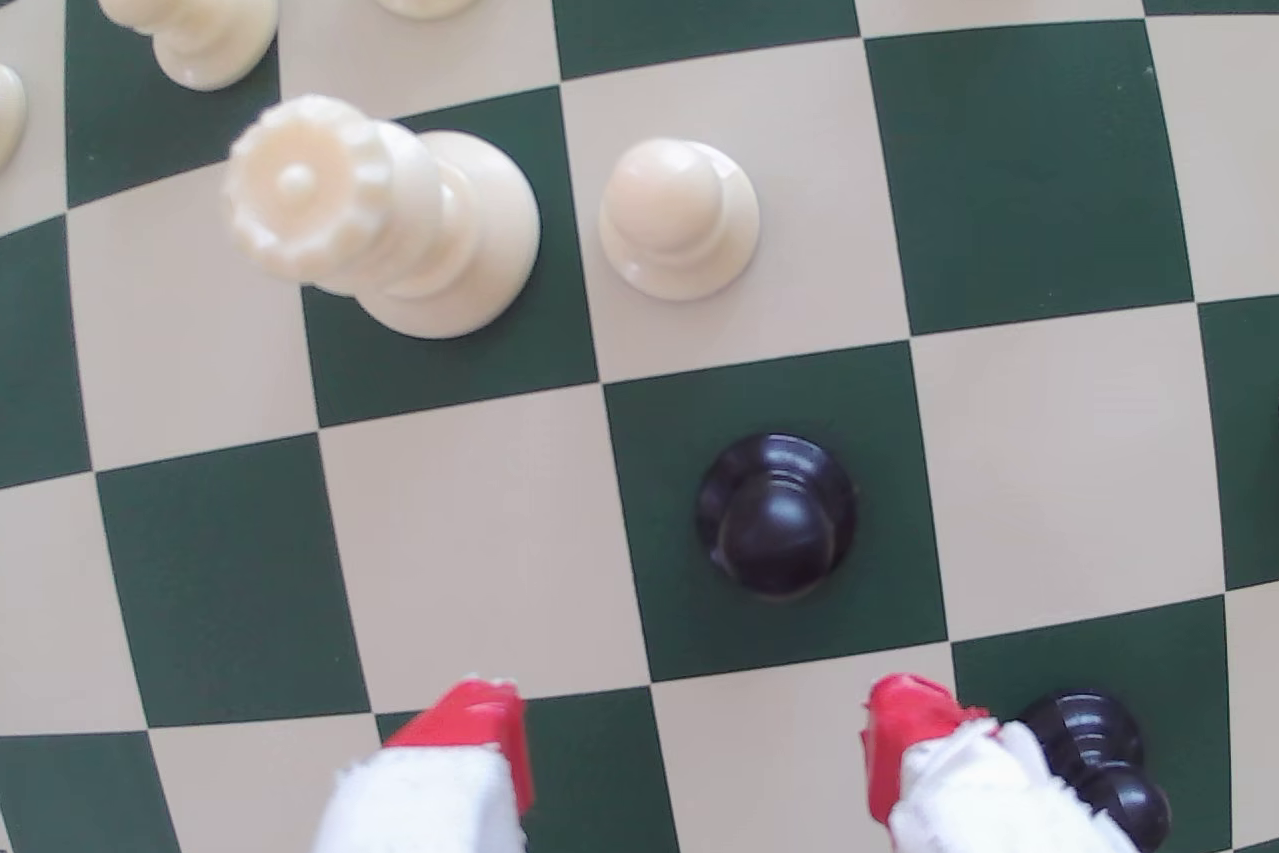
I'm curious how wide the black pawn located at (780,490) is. 19 mm
